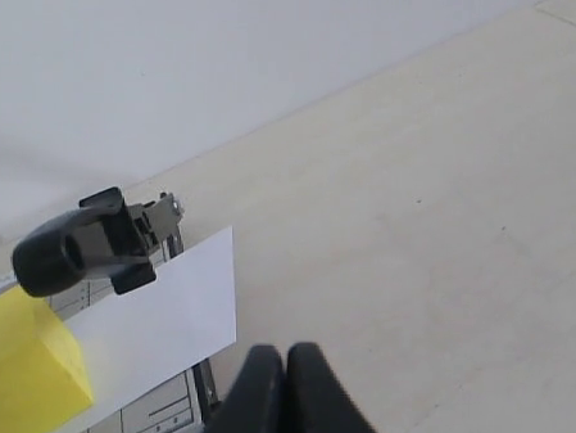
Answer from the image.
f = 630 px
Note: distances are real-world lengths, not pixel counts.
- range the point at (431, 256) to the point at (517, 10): 35.2 centimetres
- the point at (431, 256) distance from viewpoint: 41.0 centimetres
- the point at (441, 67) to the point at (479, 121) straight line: 11.3 centimetres
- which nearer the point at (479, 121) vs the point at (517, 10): The point at (479, 121)
